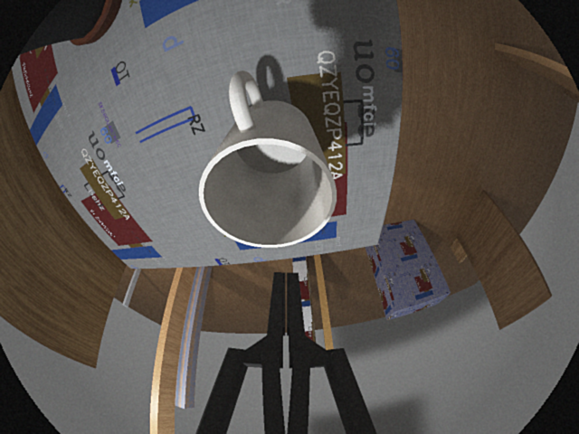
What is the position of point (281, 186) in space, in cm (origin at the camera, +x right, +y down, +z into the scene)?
(-0.8, -3.3, 20.9)

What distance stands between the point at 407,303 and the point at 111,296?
4.670ft

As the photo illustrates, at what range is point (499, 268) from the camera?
3.311 feet

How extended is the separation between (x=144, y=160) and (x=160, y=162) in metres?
0.027

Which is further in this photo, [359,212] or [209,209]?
[359,212]

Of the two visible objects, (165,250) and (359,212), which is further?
(165,250)

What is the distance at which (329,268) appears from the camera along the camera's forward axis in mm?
1909

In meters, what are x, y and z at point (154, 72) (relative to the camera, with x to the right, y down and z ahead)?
(-0.143, -0.152, 0.132)

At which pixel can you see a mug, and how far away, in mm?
(267, 175), 225 mm

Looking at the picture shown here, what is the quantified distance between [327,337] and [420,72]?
161.9 centimetres

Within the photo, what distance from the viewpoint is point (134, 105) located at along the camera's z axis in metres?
0.151

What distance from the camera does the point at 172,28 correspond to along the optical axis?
10.2cm

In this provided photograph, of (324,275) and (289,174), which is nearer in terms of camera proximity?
(289,174)

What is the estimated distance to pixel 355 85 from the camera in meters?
0.161

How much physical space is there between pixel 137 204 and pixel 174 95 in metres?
0.194

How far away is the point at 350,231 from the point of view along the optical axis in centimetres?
31.8

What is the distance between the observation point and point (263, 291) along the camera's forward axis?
7.323 ft

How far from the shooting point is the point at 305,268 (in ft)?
4.757
